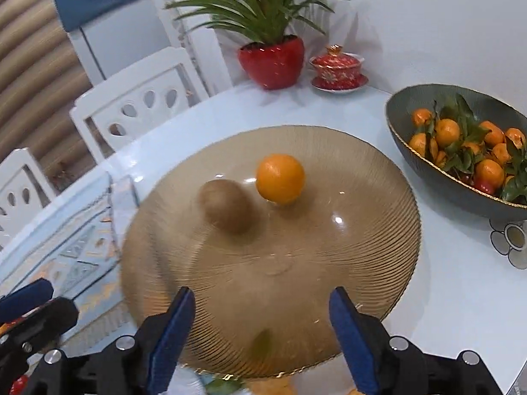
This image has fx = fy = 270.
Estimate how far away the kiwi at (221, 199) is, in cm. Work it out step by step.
Actual size ≈ 6.6 cm
Endpoints: (209, 181), (243, 232)
Size in pixels = √((243 - 209)² + (232 - 181)²) = 61 px
Depth = focal length × actual size / size in pixels = 270 × 6.6 / 61 = 29.2 cm
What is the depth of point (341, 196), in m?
0.278
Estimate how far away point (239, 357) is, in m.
0.202
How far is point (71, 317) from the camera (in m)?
0.115
